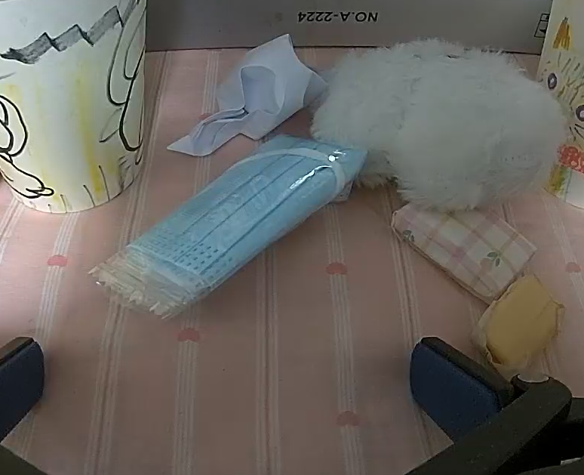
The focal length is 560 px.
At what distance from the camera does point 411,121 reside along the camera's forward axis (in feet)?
0.553

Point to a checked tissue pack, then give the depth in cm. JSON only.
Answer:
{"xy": [465, 244], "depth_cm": 17.1}

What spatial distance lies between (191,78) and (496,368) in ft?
0.549

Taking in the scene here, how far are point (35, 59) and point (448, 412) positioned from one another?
135 millimetres

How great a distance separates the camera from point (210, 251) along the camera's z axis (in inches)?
6.10

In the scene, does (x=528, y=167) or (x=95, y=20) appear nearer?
(x=95, y=20)

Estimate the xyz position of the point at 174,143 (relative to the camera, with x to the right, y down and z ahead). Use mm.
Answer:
(-43, -35, 205)

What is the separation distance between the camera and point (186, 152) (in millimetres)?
203

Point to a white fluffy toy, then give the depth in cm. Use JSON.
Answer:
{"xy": [438, 127], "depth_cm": 16.6}

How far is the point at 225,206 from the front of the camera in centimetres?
16.6

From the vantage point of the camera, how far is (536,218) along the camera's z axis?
197 mm

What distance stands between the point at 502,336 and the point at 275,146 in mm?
93

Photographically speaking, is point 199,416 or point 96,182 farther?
point 96,182

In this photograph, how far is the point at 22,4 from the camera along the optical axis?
11.4cm

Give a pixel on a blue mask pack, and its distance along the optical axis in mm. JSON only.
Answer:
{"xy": [235, 221], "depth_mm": 162}

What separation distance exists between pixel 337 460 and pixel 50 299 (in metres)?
0.095

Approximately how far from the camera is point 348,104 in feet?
0.582

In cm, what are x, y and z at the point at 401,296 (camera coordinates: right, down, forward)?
(3.4, 1.8, 17.2)

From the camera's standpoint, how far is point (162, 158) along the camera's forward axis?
20.2 cm

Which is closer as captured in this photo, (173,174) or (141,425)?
(141,425)
